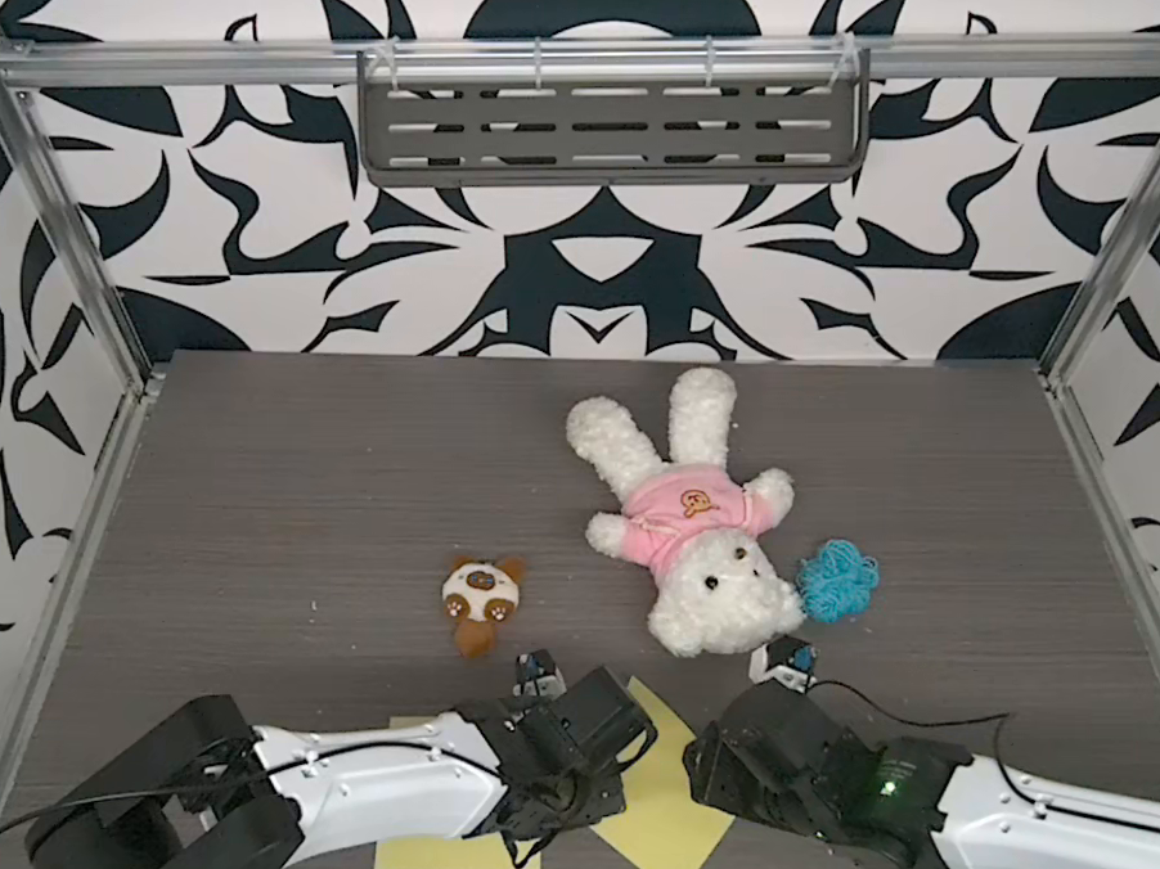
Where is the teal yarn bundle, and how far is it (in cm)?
(836, 582), 99.8 cm
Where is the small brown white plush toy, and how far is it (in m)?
(477, 594), 0.983 m
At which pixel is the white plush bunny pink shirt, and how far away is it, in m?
(704, 535), 0.952 m
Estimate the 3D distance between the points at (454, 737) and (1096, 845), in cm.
36.6
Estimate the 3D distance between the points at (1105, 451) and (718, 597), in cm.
60.0
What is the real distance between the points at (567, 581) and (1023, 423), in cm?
60.8
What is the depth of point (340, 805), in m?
0.500
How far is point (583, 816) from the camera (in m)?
0.784
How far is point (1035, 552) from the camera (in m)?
1.063
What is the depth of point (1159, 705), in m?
0.957
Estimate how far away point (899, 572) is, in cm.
104.4
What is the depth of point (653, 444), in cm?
105.5
